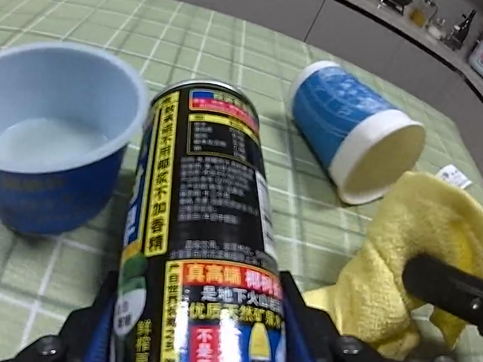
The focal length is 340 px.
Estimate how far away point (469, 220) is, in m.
0.100
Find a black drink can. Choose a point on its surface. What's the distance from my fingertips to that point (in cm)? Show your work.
Where the fingertips would meet: at (195, 281), depth ≈ 13.1 cm
Black drink can: at (201, 259), depth ≈ 8.7 cm
Forward = object depth − fingertip depth = 8.7 − 13.1 = -4.4 cm
Right of the fingertips ≈ 0.2 cm
Down from the fingertips ≈ -1.8 cm
Distance = √(forward² + right² + down²) = √((-4.4)² + 0.2² + (-1.8)²) = 4.8 cm
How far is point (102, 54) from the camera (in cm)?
14.6
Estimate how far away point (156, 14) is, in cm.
30.2
